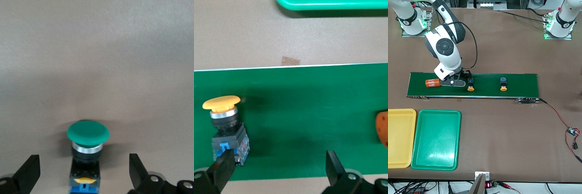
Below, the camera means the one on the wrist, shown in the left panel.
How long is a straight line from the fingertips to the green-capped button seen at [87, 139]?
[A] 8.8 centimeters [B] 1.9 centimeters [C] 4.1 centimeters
C
